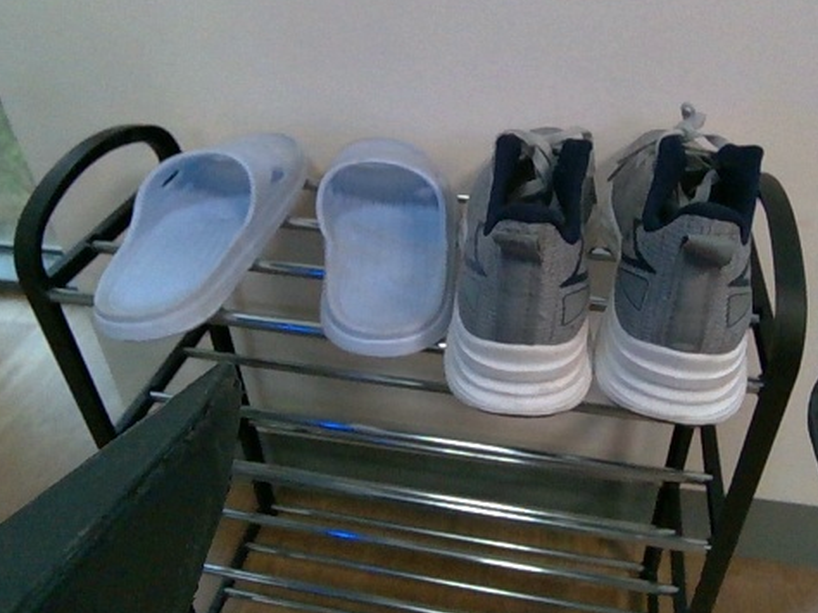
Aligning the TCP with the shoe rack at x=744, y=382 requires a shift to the right.
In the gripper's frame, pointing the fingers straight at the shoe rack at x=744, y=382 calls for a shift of 13.1 cm to the right and 16.9 cm down.
